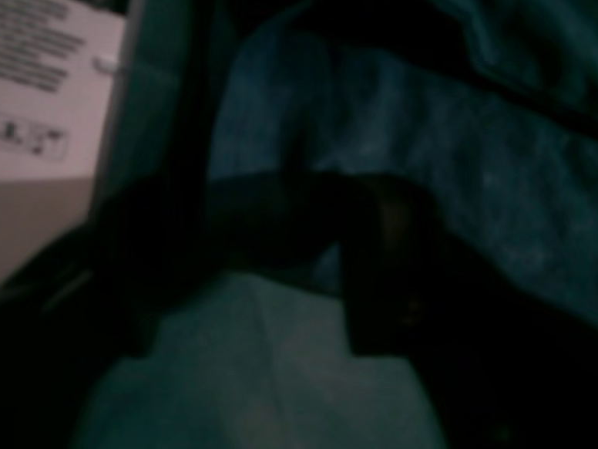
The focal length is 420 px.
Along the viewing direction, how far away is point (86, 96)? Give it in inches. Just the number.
3.6
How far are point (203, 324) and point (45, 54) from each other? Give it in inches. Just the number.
2.9
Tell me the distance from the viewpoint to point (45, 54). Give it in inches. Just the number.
3.5
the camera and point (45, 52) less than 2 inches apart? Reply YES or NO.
NO
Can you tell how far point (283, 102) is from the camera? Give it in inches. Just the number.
4.6
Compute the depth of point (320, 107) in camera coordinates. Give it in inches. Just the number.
4.7
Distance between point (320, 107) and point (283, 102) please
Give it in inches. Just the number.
0.4
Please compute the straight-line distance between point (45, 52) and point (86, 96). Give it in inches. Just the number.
0.5
